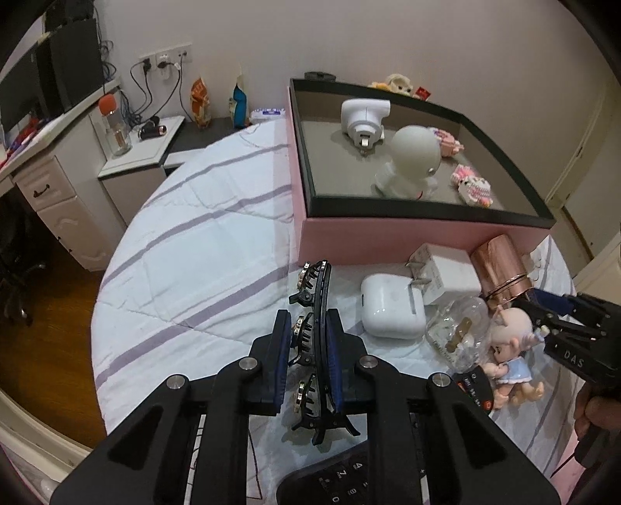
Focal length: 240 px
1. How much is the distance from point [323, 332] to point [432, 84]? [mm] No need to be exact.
Going straight from point [323, 332] to point [432, 84] covers 1334 mm.
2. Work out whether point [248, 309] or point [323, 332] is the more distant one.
Between point [248, 309] and point [323, 332], the one lying at greater depth is point [248, 309].
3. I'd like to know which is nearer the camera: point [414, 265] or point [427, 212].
Measured from the camera, the closer of point [414, 265] and point [427, 212] is point [427, 212].
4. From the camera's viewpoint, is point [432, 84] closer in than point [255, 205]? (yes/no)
no
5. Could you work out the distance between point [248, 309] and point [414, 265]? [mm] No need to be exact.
The distance from point [248, 309] to point [414, 265] is 114 mm.
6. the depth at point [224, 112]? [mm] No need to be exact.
Seen from the camera, point [224, 112] lies at a depth of 901 mm.
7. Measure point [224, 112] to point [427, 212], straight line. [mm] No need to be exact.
The real-world distance between point [224, 112] and point [427, 212] is approximately 1086 mm.
